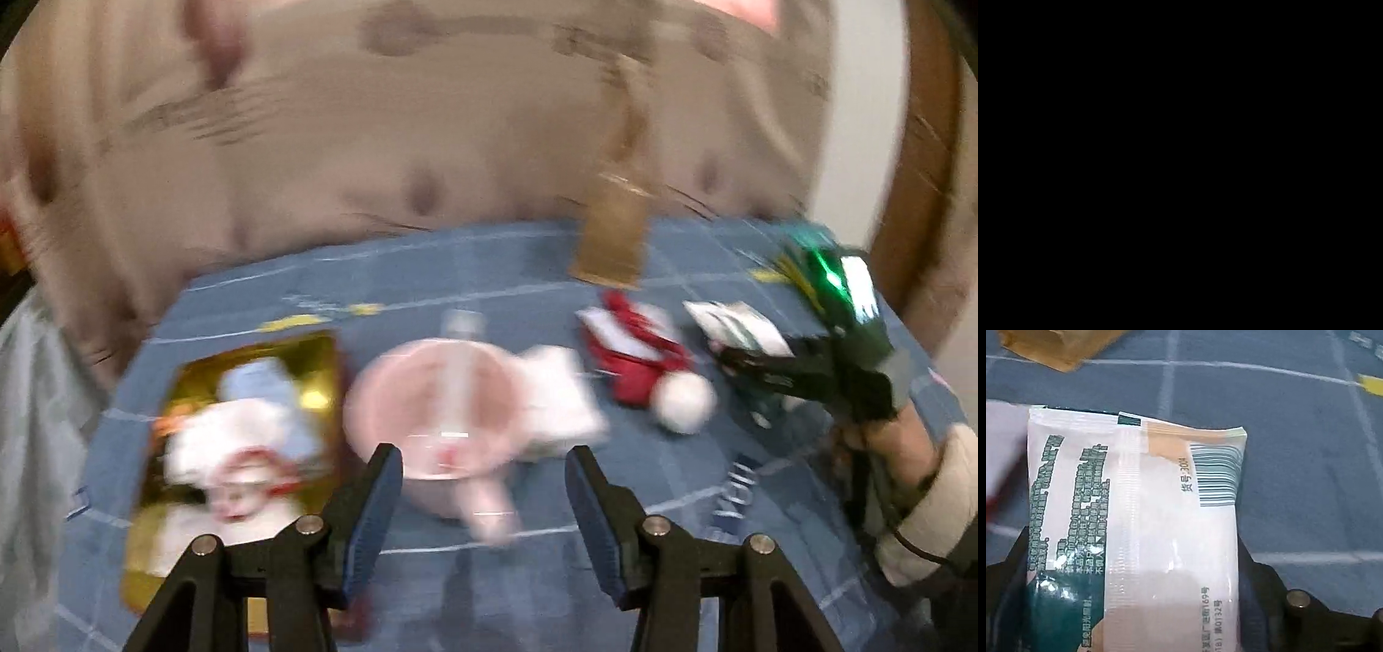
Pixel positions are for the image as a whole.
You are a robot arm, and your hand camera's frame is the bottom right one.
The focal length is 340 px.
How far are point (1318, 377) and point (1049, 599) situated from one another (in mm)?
199

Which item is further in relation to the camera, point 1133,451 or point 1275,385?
point 1275,385

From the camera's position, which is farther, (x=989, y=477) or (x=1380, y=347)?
(x=1380, y=347)

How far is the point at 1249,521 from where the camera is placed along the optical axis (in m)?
0.144

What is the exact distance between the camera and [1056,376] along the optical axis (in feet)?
0.623

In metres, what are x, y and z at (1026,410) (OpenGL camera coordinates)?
(-0.079, 0.040, -0.151)

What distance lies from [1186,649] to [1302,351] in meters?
0.206

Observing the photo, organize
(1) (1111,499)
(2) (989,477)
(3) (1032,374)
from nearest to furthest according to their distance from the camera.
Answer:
(1) (1111,499) < (2) (989,477) < (3) (1032,374)

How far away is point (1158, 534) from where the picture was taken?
0.328 ft

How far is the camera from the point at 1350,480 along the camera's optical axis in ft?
0.520

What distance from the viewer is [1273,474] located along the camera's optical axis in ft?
0.517

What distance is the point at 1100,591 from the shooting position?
91 millimetres

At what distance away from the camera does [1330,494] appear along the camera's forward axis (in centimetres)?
15.3

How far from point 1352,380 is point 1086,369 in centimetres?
18.0

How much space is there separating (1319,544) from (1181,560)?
0.073 m

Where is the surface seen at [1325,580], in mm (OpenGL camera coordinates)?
(61, -39, -130)

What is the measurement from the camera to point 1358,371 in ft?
0.677
